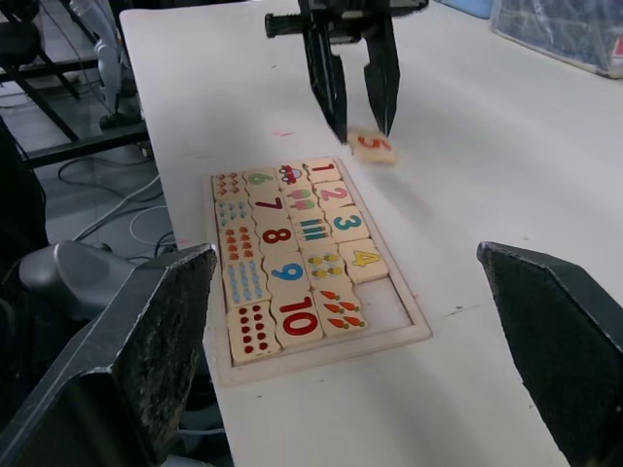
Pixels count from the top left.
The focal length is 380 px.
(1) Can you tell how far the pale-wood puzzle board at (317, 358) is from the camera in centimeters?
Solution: 22.1cm
